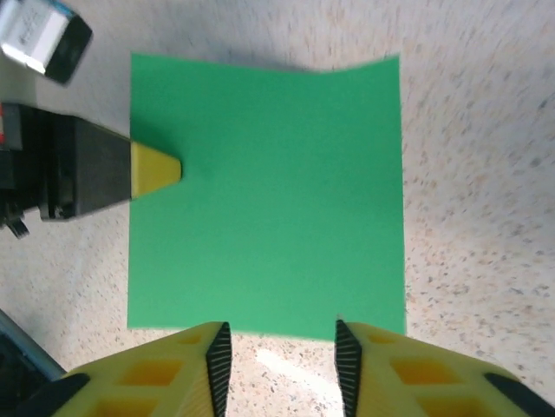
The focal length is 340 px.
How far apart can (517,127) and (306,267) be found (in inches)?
5.91

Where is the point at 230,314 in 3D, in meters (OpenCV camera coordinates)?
(-0.036, 0.075, 0.248)

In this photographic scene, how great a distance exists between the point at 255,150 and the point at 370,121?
8.3cm

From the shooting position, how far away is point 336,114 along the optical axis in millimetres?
239

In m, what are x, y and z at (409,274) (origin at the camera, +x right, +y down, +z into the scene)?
(0.079, 0.038, 0.205)

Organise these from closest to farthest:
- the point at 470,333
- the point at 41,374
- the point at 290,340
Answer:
the point at 470,333 → the point at 290,340 → the point at 41,374

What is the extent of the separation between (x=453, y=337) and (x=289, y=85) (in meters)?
0.20

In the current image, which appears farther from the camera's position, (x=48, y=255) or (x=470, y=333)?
(x=48, y=255)

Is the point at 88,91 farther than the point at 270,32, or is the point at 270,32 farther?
the point at 88,91

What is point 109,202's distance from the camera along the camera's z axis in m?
0.21

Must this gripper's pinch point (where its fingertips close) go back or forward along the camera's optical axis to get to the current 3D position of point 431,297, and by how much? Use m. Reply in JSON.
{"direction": "forward", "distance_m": 0.104}

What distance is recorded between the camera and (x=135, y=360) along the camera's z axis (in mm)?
70

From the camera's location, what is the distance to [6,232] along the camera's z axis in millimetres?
527

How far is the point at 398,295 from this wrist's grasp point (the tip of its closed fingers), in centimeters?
13.6

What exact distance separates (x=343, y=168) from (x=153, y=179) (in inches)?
4.97

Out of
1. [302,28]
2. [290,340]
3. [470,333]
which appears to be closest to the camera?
[470,333]

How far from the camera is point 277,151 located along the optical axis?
0.817 feet

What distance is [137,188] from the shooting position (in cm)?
21.1

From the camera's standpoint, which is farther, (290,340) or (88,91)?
(88,91)

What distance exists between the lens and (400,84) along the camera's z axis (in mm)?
223

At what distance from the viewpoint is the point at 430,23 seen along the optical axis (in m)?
0.22

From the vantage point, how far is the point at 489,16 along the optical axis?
200 mm

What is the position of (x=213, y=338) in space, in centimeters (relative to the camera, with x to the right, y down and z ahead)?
(-1.5, 3.0, 8.0)

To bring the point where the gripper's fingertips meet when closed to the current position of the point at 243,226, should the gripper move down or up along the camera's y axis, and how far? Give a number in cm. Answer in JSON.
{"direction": "up", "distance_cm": 2.4}

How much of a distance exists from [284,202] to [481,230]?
4.93 inches

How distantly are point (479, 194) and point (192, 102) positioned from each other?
197mm

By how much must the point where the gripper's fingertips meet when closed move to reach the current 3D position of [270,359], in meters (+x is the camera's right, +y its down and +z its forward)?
(-0.008, 0.073, 0.155)
